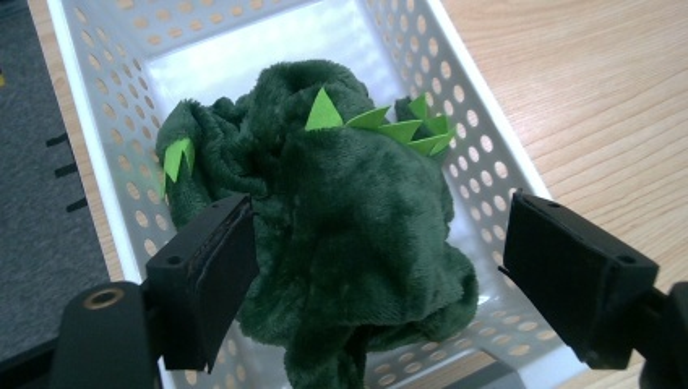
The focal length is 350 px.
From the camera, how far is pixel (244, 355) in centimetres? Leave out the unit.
19.5
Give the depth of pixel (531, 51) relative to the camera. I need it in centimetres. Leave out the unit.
24.3
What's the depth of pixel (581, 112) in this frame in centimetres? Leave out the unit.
23.4
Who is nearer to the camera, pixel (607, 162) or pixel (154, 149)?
pixel (154, 149)
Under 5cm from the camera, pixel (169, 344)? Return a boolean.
False
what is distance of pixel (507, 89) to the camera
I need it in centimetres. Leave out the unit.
23.7
